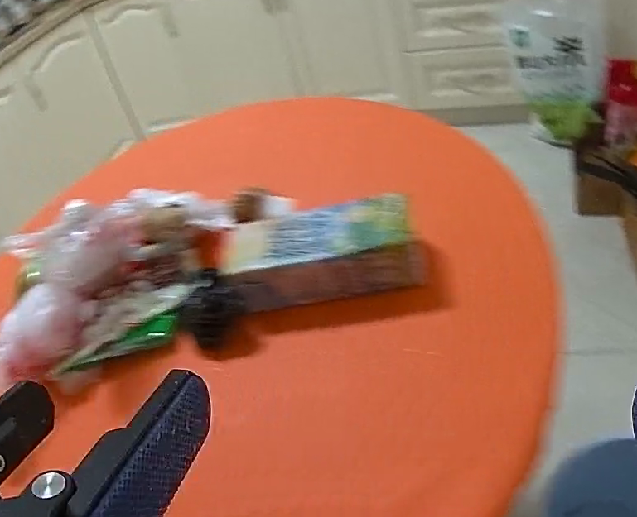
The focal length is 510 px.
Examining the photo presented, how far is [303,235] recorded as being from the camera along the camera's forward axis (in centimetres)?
31.4

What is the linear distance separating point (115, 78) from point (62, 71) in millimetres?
289

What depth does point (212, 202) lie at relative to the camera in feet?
1.457

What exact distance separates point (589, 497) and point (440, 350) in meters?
0.671

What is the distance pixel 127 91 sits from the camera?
6.589 ft

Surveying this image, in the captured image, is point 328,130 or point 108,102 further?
point 108,102

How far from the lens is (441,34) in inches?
58.26

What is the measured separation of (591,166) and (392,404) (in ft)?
3.184

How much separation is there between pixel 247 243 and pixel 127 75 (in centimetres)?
194.7

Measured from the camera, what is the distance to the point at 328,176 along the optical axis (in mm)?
422

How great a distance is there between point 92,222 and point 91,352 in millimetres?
91

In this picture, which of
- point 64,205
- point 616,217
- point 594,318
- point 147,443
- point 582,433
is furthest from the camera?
point 616,217

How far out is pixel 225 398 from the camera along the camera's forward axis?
0.286m

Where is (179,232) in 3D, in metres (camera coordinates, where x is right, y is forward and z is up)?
(-0.106, 0.377, 0.019)

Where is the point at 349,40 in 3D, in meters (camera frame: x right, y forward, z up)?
(0.082, 1.595, 0.724)

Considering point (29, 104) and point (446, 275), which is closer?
point (446, 275)

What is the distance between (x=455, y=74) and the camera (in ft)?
5.139

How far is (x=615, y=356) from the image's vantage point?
950 mm

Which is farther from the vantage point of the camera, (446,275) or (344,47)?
(344,47)

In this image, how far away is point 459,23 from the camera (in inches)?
56.42

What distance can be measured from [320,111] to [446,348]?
0.326m

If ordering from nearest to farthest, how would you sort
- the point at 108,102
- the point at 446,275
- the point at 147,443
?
the point at 147,443, the point at 446,275, the point at 108,102

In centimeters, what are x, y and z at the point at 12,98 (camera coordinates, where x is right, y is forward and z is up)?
(-112.4, 153.0, 53.9)
